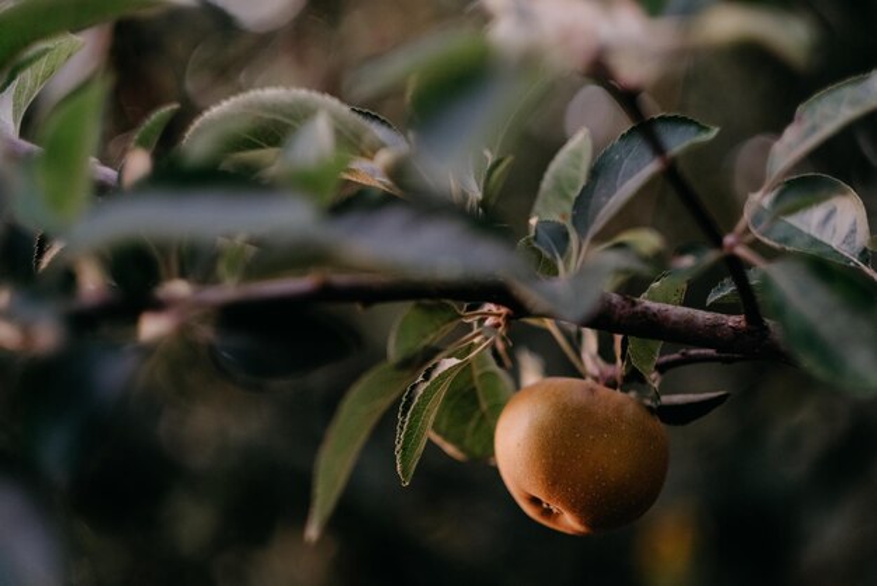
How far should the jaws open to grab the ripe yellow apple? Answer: I'd put it at 6.5cm.
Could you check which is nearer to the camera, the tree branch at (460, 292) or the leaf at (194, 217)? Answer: The leaf, by the look of it.
